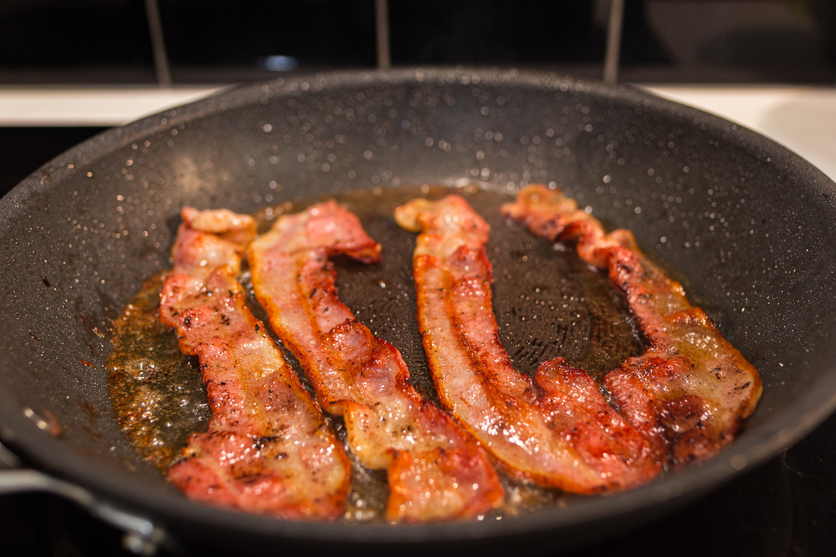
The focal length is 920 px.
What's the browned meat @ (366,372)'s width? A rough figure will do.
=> Something like 28 mm.
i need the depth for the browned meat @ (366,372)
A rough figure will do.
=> 294 mm or so.
